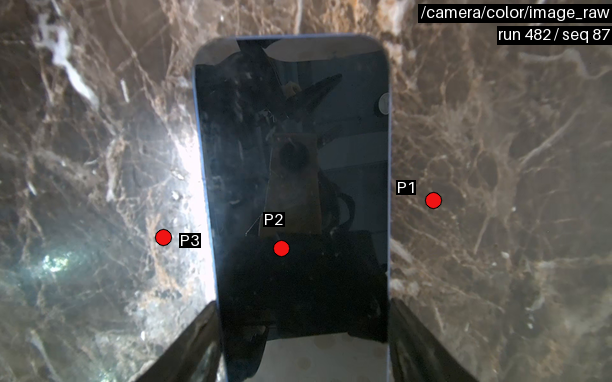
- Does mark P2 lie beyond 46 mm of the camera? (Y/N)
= Y
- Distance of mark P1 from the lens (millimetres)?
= 93
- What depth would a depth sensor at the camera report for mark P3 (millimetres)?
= 91
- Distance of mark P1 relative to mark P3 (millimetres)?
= 117
